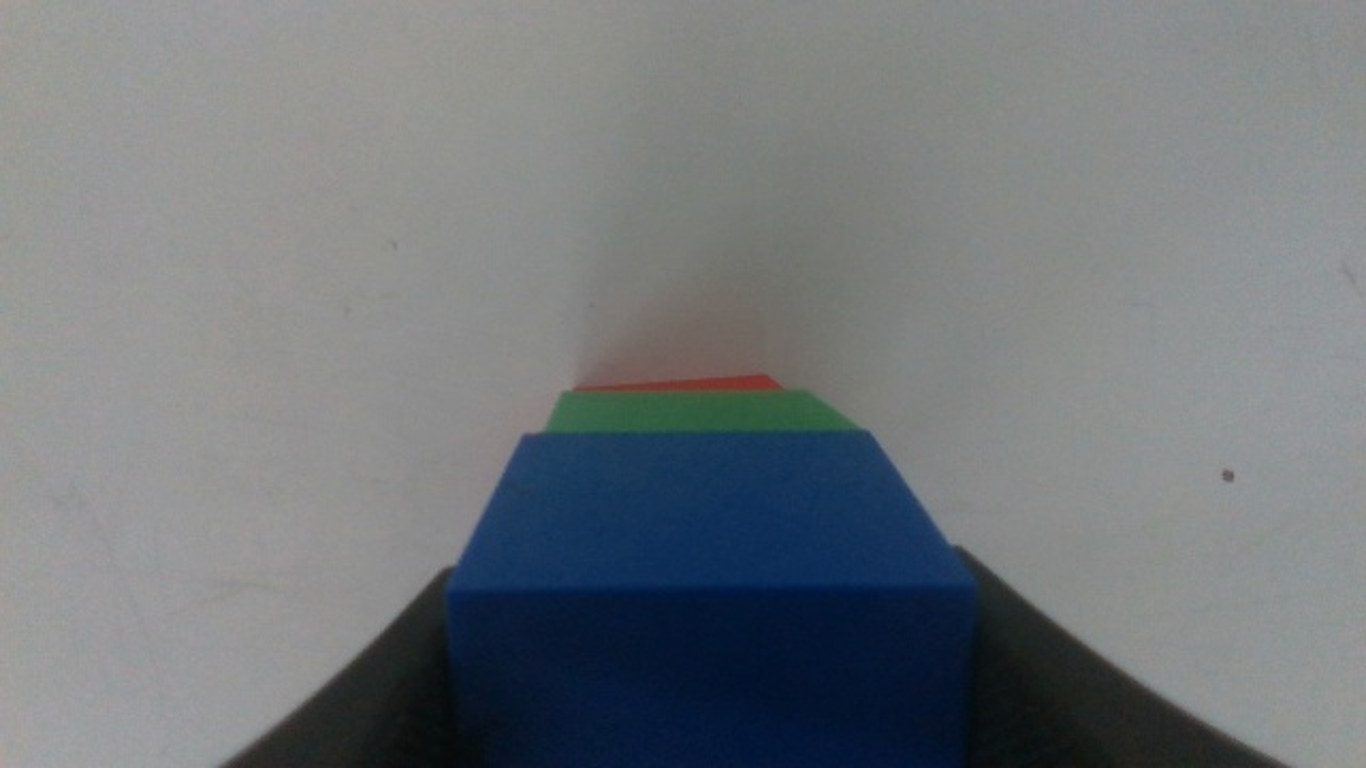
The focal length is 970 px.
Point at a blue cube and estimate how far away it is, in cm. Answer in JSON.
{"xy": [713, 594], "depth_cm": 10.5}
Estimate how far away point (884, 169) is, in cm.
25.0
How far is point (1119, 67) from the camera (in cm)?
25.3
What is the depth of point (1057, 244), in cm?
25.5
